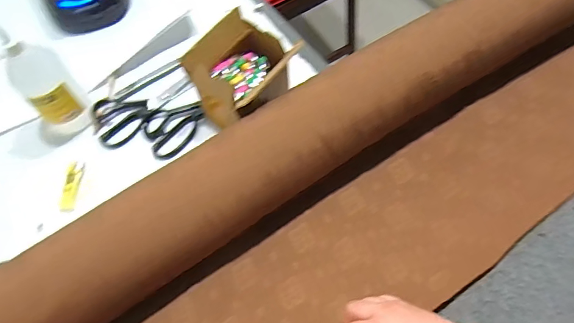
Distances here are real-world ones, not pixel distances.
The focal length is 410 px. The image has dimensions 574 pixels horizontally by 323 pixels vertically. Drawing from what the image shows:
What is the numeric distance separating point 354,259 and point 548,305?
25.3cm

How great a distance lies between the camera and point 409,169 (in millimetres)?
614

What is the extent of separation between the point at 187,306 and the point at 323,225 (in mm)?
205

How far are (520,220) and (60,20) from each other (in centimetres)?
82.5

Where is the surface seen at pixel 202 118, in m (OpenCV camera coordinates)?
(-0.136, -0.069, 0.664)

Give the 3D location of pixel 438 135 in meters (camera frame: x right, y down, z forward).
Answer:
(0.234, -0.040, 0.635)

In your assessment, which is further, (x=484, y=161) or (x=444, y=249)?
(x=484, y=161)

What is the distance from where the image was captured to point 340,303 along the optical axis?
0.51 m

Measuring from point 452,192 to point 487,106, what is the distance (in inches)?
6.66

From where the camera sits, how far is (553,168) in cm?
60.4

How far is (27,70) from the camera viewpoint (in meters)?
0.57

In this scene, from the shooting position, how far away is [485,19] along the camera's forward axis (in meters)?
0.59

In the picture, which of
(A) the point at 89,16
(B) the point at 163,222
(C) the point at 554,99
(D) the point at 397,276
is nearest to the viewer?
(B) the point at 163,222

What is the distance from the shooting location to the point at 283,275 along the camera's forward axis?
1.757 ft

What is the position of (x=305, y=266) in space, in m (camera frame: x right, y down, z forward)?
(0.024, 0.138, 0.541)

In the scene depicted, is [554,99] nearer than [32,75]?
No

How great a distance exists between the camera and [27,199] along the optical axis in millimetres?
608

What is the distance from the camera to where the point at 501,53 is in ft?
1.99

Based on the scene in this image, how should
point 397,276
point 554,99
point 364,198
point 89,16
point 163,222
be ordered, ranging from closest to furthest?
point 163,222, point 397,276, point 364,198, point 554,99, point 89,16

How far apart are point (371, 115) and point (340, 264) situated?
199 mm

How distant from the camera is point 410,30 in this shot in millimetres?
561

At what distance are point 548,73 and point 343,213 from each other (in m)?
0.42
